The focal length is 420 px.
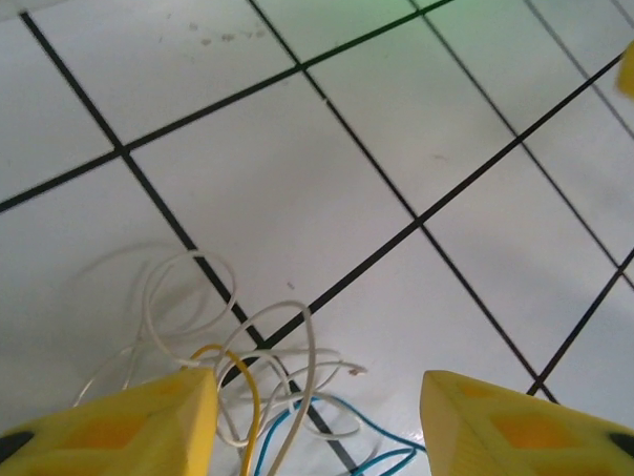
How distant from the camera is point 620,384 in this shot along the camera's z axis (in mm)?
226

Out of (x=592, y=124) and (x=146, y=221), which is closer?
(x=146, y=221)

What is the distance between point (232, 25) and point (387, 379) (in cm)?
18.5

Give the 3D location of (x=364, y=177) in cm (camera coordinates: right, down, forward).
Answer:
(2.4, -3.0, 20.8)

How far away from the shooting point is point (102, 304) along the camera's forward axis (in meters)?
0.152

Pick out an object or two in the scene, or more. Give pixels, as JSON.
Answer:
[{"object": "blue strand", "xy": [387, 451]}, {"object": "yellow strand", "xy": [255, 404]}]

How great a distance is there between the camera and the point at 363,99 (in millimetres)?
222

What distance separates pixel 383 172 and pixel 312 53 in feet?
0.244

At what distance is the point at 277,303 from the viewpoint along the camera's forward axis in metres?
0.174

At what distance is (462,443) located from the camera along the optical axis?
7.1 cm

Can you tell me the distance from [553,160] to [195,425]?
0.265 metres

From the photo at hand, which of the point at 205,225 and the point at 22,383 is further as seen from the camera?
the point at 205,225

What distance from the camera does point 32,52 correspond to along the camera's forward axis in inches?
6.65

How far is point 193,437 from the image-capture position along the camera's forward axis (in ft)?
0.249

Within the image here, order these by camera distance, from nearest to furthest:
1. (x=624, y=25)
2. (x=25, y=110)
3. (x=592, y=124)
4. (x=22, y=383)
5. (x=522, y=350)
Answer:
(x=22, y=383) → (x=25, y=110) → (x=522, y=350) → (x=592, y=124) → (x=624, y=25)

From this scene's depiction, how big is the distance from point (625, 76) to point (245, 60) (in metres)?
0.155

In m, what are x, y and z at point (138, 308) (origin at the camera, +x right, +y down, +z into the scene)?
(-0.068, 0.027, 0.156)

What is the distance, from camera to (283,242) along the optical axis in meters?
0.183
